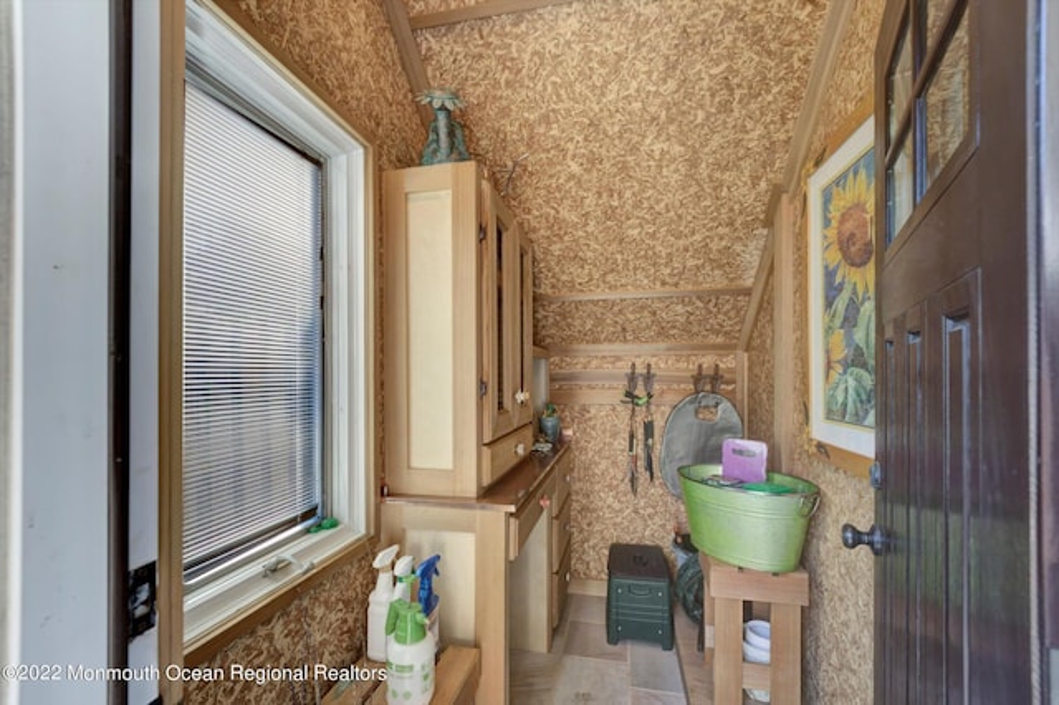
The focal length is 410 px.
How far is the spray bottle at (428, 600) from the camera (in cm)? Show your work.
Edges: (437, 554), (436, 647)
Real size ≈ 25.3 cm
Apparent size = √((437 − 436)² + (647 − 554)²) = 93 px
Depth = focal length × real size / apparent size = 410 × 25.3 / 93 = 111.5 cm
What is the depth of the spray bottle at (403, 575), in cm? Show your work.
Edges: (407, 555), (404, 600)
Real size ≈ 11.5 cm
Apparent size = √((407 − 404)² + (600 − 555)²) = 45 px
Depth = focal length × real size / apparent size = 410 × 11.5 / 45 = 104.8 cm
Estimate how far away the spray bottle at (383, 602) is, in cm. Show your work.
Edges: (387, 547), (372, 661)
Real size ≈ 31.0 cm
Apparent size = √((387 − 372)² + (661 − 547)²) = 115 px
Depth = focal length × real size / apparent size = 410 × 31.0 / 115 = 110.5 cm
